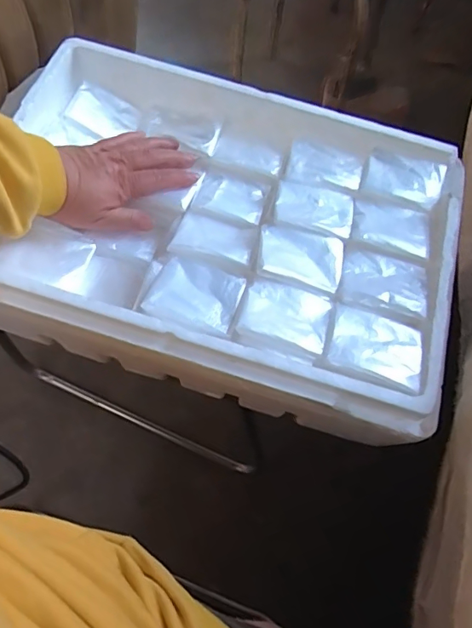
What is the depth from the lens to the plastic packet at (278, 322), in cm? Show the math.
Edges: (244, 303), (326, 330)
True size across the line of sight ≈ 7.7 cm
Apparent size = √((326 − 244)² + (330 − 303)²) = 86 px
Focal length ≈ 480 px
Distance = focal length × true size ÷ apparent size = 480 × 7.7 ÷ 86 = 43.0 cm
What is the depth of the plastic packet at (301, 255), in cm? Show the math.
Edges: (260, 249), (342, 266)
True size across the line of sight ≈ 8.0 cm
Apparent size = √((342 − 260)² + (266 − 249)²) = 84 px
Distance = focal length × true size ÷ apparent size = 480 × 8.0 ÷ 84 = 45.7 cm
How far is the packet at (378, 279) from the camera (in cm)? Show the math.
Edges: (342, 274), (427, 292)
True size across the line of sight ≈ 8.3 cm
Apparent size = √((427 − 342)² + (292 − 274)²) = 87 px
Distance = focal length × true size ÷ apparent size = 480 × 8.3 ÷ 87 = 45.8 cm
